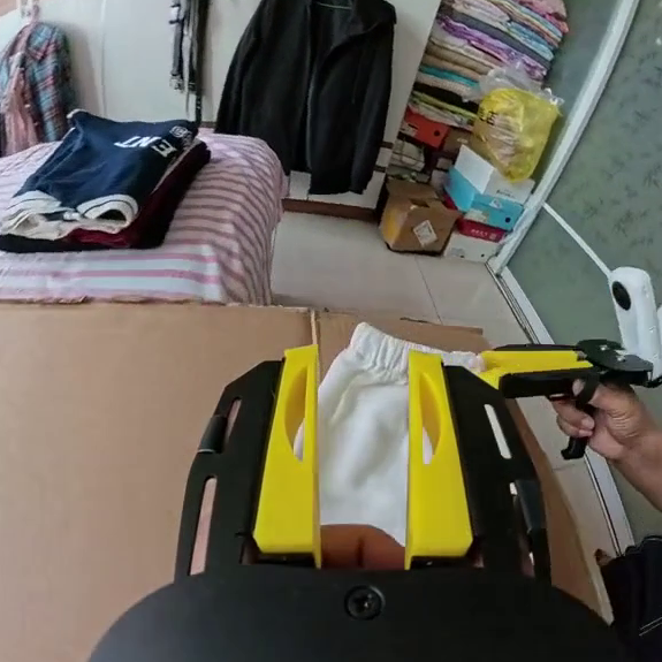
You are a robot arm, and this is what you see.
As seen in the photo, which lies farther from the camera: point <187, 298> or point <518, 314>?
I think point <518, 314>.
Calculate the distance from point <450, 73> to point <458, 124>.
It's about 0.39 metres.
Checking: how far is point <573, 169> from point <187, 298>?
It comes to 2.22 metres.
